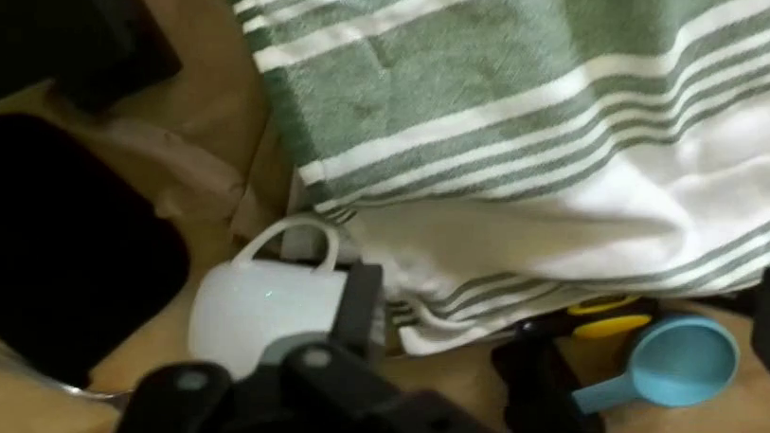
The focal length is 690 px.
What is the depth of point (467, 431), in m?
0.090
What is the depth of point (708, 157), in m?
0.420
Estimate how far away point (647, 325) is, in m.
0.468
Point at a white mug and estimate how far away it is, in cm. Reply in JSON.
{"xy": [264, 300], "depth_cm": 40.8}
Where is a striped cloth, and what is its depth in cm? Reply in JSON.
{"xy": [639, 82], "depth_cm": 39.0}
